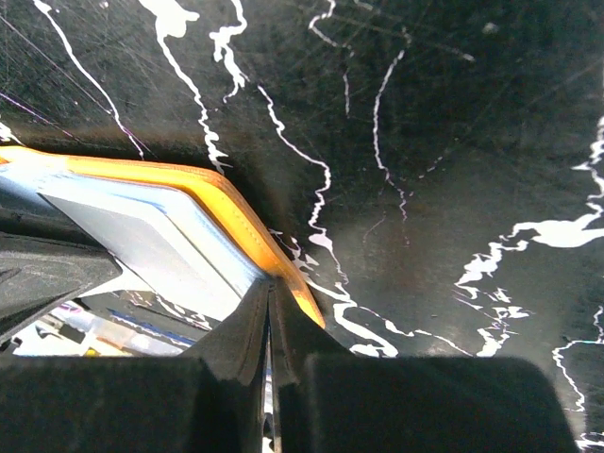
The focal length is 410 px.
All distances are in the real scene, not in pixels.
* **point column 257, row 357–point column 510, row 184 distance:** 5.5 centimeters.
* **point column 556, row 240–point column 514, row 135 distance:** 2.9 centimeters.
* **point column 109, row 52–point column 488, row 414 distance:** 8.6 centimeters.
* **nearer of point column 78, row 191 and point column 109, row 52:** Point column 109, row 52.
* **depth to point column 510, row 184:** 7.3 centimeters.
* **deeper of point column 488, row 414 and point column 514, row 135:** Point column 514, row 135.
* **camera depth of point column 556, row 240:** 8.1 centimeters.
